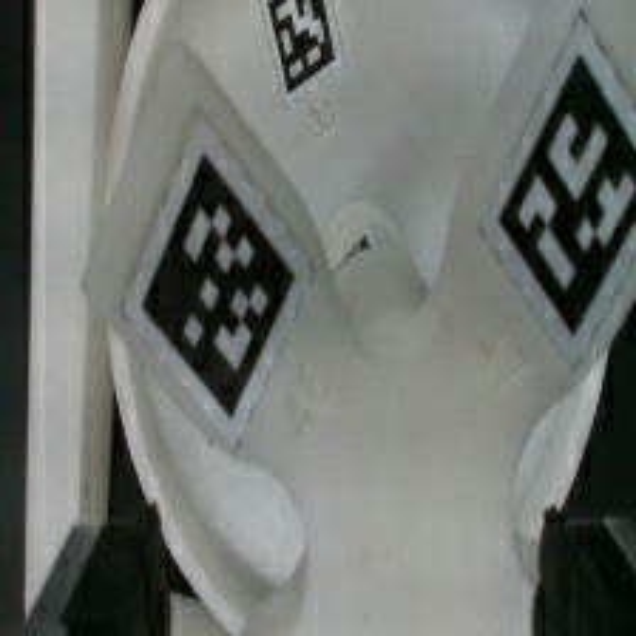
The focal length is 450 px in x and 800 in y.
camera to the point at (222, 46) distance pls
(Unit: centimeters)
17.3 cm from the camera.
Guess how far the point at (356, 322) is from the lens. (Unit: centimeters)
I'd estimate 8.2 cm.
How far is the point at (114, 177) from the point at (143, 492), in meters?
Roughly 0.086 m in a straight line.
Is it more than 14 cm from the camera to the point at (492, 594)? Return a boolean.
False
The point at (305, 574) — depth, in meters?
The camera is 0.089 m from the point at (305, 574).
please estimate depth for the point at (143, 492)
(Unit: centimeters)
Its depth is about 21.0 cm.
